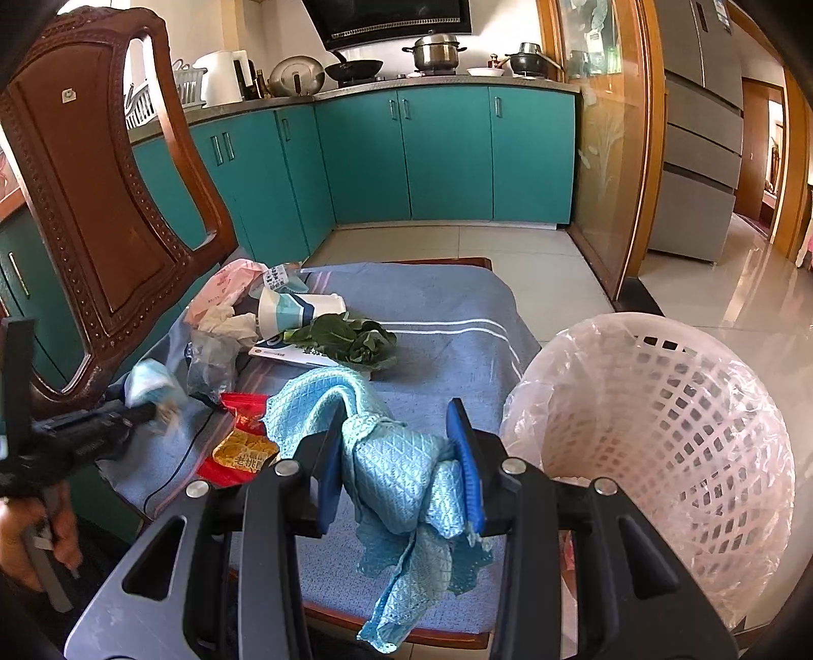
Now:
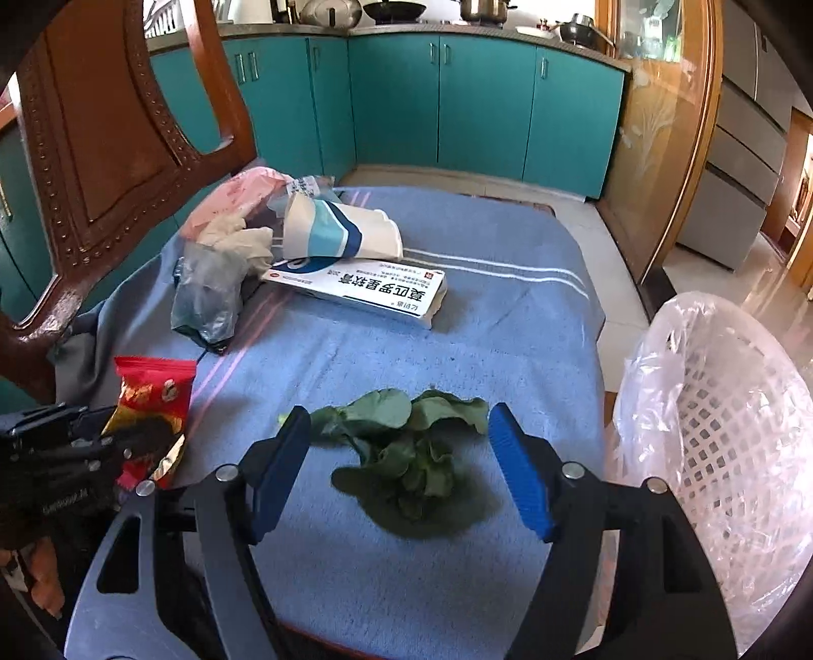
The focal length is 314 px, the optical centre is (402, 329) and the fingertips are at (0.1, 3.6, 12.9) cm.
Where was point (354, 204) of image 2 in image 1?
[317, 288]
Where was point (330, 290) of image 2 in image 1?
[297, 359]
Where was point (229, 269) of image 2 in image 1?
[225, 349]
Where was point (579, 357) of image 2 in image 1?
[485, 391]
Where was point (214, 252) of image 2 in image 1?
[213, 337]
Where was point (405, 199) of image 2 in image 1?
[357, 277]
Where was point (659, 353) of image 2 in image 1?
[532, 380]
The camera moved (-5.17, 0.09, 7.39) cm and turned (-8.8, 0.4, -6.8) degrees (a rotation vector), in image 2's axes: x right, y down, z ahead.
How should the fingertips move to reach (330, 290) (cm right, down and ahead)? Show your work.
In image 1: (297, 359)
Lens distortion: too large to triangulate
Depth ≈ 20.8 cm
Right of the camera ≈ -4.9 cm
Down from the camera ≈ -2.7 cm
From the fingertips = (right, down, depth) - fingertips = (-4.9, -2.7, 20.8) - (0.1, 3.6, 12.9) = (-5.0, -6.3, 7.9) cm
Would the fingertips close on that exact spot? no
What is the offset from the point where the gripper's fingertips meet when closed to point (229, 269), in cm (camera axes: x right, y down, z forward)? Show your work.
In image 1: (225, 349)
Lens distortion: too large to triangulate
Depth ≈ 19.4 cm
Right of the camera ≈ -12.2 cm
Down from the camera ≈ -4.2 cm
From the fingertips = (right, down, depth) - fingertips = (-12.2, -4.2, 19.4) - (0.1, 3.6, 12.9) = (-12.3, -7.8, 6.5) cm
Would the fingertips close on that exact spot? no
